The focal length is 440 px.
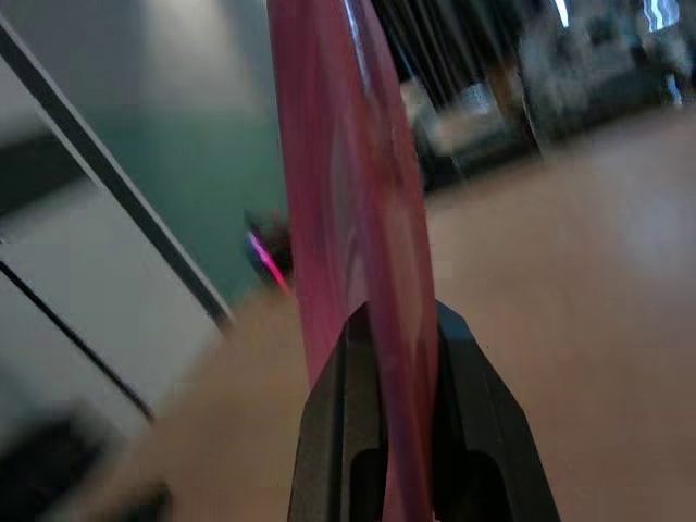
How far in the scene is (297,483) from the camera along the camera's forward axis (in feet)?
0.220

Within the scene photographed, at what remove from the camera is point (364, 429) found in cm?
6.6

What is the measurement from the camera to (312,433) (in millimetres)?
69

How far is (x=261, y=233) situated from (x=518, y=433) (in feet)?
1.962

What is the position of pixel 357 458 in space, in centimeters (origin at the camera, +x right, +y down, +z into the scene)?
(0.2, 3.0, 6.5)

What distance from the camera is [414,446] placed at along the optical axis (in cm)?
6.8

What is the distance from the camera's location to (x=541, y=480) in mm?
65

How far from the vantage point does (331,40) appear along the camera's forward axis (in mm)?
70

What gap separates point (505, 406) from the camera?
7.2 cm

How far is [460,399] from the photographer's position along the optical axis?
2.72 inches

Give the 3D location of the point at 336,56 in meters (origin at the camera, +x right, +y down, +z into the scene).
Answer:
(-0.001, -0.031, 0.070)

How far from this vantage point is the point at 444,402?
73mm

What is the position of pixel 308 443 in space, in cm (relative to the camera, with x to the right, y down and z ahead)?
(-0.5, 2.9, 6.9)
